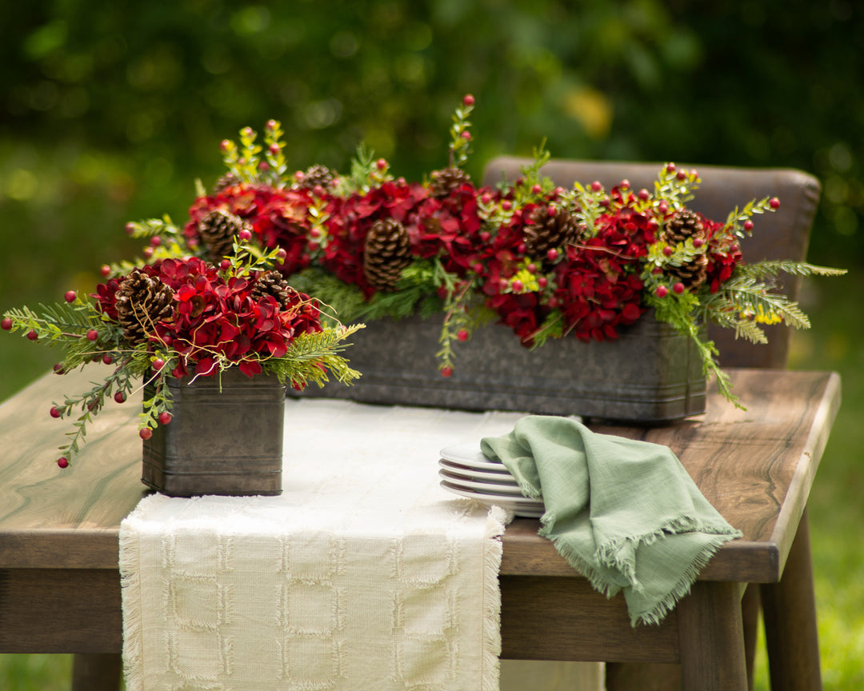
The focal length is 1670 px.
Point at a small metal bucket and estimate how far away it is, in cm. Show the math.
Pixel: (218, 437)
Opposite edges: (141, 478), (284, 402)
Apparent span = √((284 - 141)² + (478 - 402)²) = 162 px
True span ≈ 14.6 cm
Depth = focal length × true span / apparent span = 1670 × 14.6 / 162 = 150.5 cm
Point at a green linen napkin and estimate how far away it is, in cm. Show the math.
Pixel: (615, 509)
Opposite edges: (514, 429), (695, 576)
Apparent span = √((695 - 514)² + (576 - 429)²) = 233 px
True span ≈ 19.8 cm
Depth = focal length × true span / apparent span = 1670 × 19.8 / 233 = 141.9 cm
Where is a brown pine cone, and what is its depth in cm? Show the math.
Pixel: (681, 235)
Opposite edges: (682, 209), (692, 288)
Apparent span = √((692 - 682)² + (288 - 209)²) = 80 px
True span ≈ 8.1 cm
Depth = focal length × true span / apparent span = 1670 × 8.1 / 80 = 169.1 cm
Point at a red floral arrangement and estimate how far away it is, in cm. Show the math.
Pixel: (489, 246)
Opposite edges: (137, 225), (826, 272)
Apparent span = √((826 - 137)² + (272 - 225)²) = 691 px
True span ≈ 74.8 cm
Depth = focal length × true span / apparent span = 1670 × 74.8 / 691 = 180.8 cm
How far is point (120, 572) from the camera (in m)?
1.420
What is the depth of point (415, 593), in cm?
140.9
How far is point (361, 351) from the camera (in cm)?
188.1
